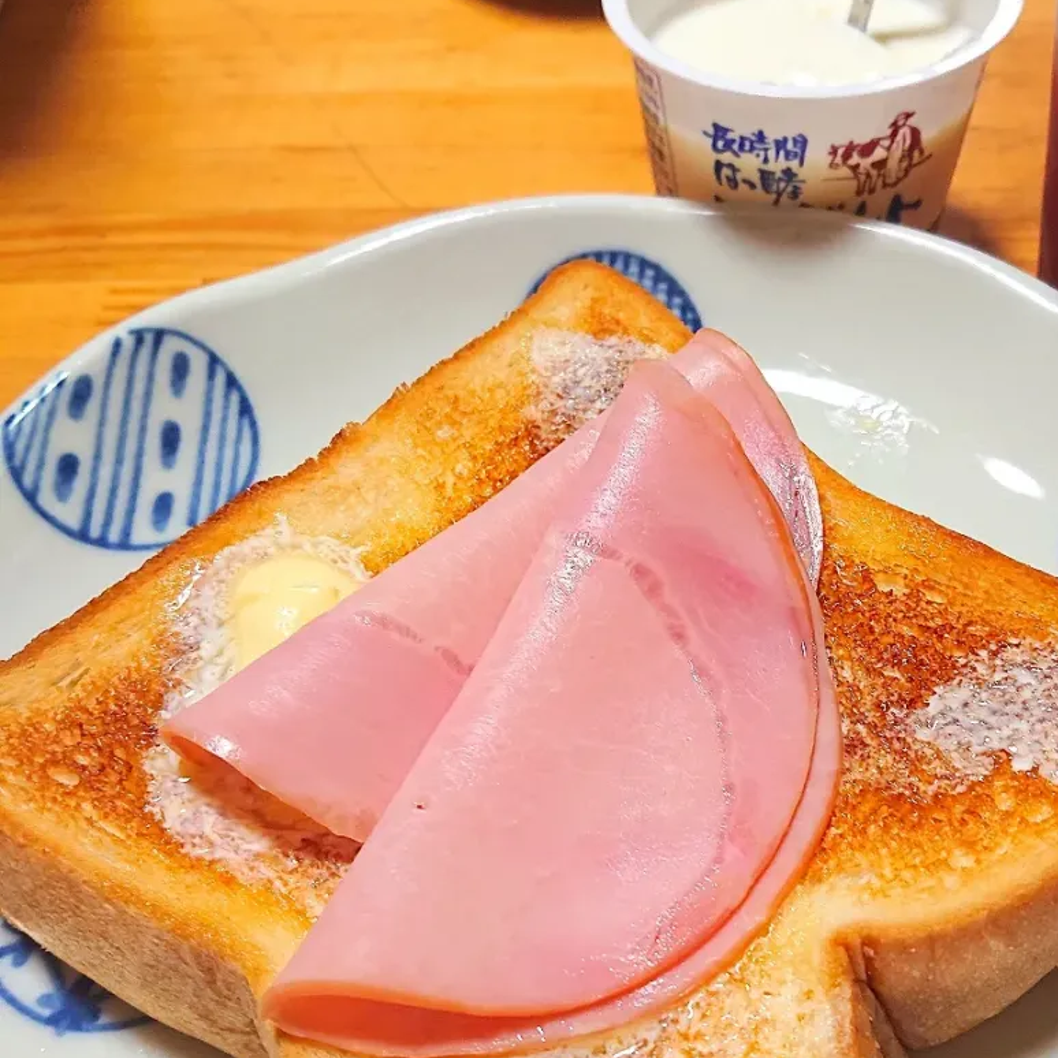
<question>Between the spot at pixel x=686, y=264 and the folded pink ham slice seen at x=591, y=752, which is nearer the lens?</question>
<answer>the folded pink ham slice seen at x=591, y=752</answer>
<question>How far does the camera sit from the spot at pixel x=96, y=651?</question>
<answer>roughly 27.7 centimetres</answer>
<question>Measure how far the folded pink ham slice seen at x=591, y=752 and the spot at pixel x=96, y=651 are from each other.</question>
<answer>roughly 8.1 centimetres</answer>
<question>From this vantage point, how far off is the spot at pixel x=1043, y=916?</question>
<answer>roughly 24.8 centimetres</answer>
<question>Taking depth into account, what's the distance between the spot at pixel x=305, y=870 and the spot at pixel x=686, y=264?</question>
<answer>roughly 13.2 centimetres</answer>
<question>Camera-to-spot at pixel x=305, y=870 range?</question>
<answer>roughly 25.6 centimetres</answer>
